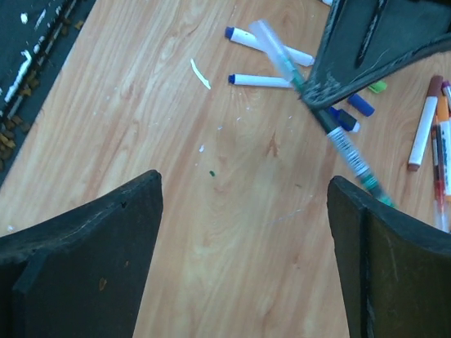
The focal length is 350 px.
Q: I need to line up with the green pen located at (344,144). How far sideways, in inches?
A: right by 2.2 in
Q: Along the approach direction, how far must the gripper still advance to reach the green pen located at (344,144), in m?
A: 0.048 m
